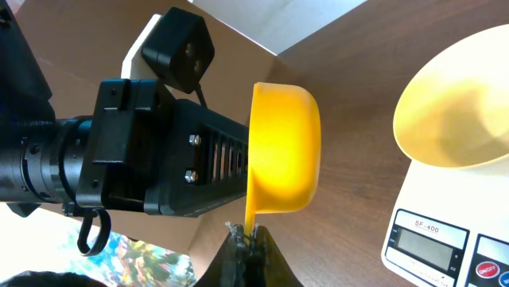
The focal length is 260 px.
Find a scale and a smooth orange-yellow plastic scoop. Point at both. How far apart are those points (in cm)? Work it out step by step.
Scale: at (446, 248), depth: about 22.2 cm
Smooth orange-yellow plastic scoop: at (285, 136), depth: about 9.9 cm
Offset across the image: about 18.2 cm
Depth offset = 22.2 - 9.9 = 12.3 cm
Total distance = sqrt(offset across the image^2 + depth offset^2) = sqrt(18.2^2 + 12.3^2) = 22.0 cm
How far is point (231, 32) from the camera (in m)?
0.969
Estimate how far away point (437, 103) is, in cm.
25.0
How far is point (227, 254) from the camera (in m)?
0.069
